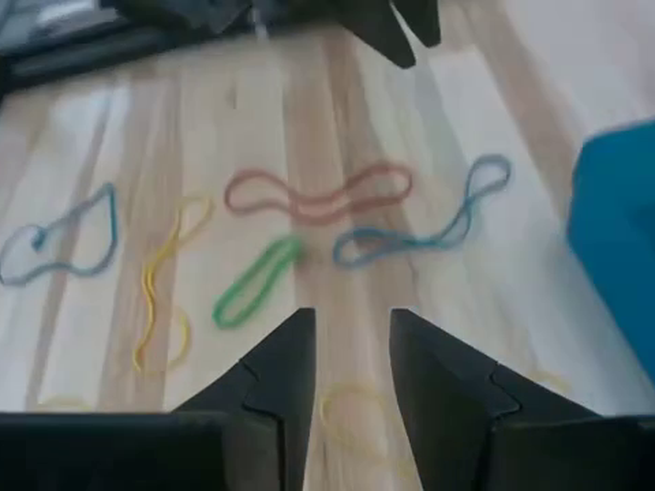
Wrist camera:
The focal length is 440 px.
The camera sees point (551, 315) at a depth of 25.6 centimetres.
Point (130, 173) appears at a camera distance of 38.1 centimetres.
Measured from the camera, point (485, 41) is 39.0 centimetres away.
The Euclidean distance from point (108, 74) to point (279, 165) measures 26.3 centimetres.
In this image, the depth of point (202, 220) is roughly 33.8 centimetres.
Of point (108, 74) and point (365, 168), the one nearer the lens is point (365, 168).
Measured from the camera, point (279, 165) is 35.5 centimetres away.
